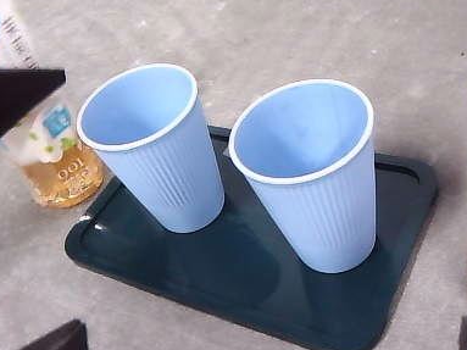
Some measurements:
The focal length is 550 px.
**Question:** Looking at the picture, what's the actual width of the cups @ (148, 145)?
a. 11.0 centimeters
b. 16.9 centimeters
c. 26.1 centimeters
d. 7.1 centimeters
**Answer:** d. 7.1 centimeters

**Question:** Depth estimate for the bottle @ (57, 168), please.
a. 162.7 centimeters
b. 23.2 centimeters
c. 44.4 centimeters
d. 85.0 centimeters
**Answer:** c. 44.4 centimeters

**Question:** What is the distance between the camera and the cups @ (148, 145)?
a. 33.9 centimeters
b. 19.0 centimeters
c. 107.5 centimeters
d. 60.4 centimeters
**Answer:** a. 33.9 centimeters

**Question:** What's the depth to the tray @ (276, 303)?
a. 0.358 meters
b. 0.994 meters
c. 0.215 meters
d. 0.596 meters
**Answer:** a. 0.358 meters

